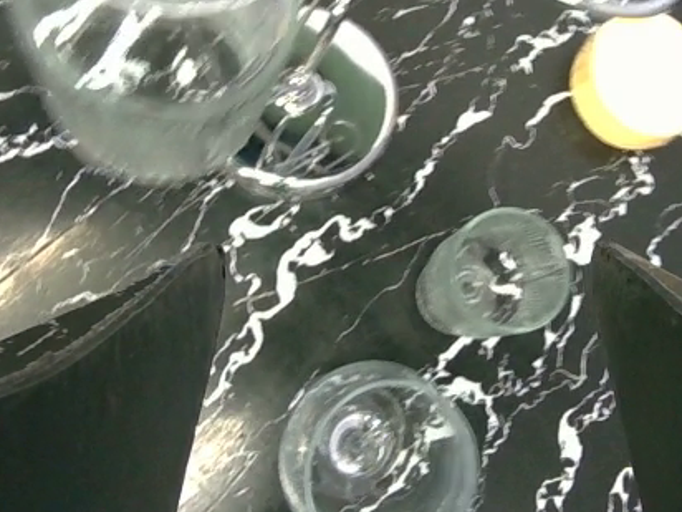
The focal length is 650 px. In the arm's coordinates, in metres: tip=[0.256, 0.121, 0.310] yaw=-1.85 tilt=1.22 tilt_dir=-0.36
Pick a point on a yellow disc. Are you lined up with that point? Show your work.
Yellow disc: pixel (639, 78)
Spot straight below the gripper: (315, 354)
Error right in the picture ≈ 0.233 m
Error up in the picture ≈ 0.205 m
Picture right, in the arm's axes = (cos(yaw), sin(yaw)) = (cos(-1.85), sin(-1.85)) = (-0.276, -0.961)
Picture up, in the arm's axes = (-sin(yaw), cos(yaw)) = (0.961, -0.276)
Move = error right × picture right + error up × picture up = 0.233 × (-0.276, -0.961) + 0.205 × (0.961, -0.276) = (0.133, -0.280) m
Goal = tip + move = (0.256, 0.121) + (0.133, -0.280) = (0.389, -0.159) m
Length of the move = √(0.133² + (-0.280)²) = 0.310 m
Lined up (within 0.02 m)? 0.310 ≥ 0.02, so no
